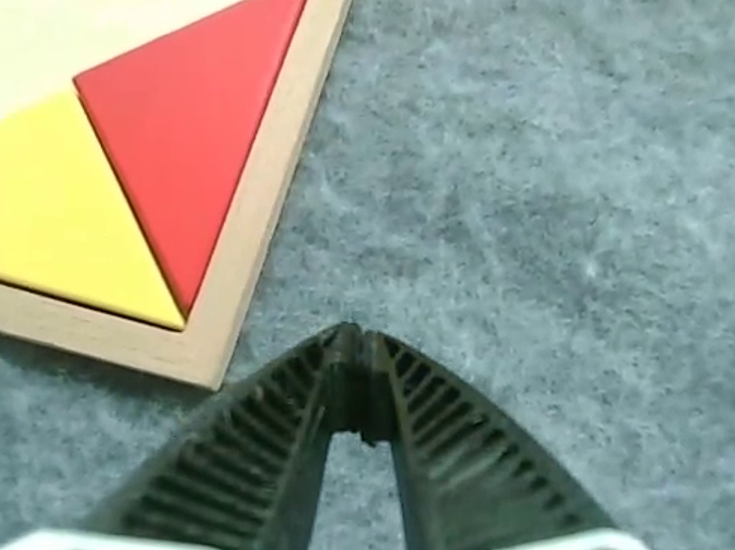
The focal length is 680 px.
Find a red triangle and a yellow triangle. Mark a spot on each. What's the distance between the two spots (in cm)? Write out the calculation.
Red triangle: at (202, 102), depth ≈ 16.6 cm
Yellow triangle: at (29, 193), depth ≈ 15.6 cm
Offset in the image plane ≈ 4.3 cm
Depth offset = 16.6 - 15.6 = 1.0 cm
Straight-line distance = √(offset in the image plane² + depth offset²) = √(4.3² + 1.0²) = 4.4 cm
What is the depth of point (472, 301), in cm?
16.1
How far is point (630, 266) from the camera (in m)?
0.164
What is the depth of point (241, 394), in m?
0.106
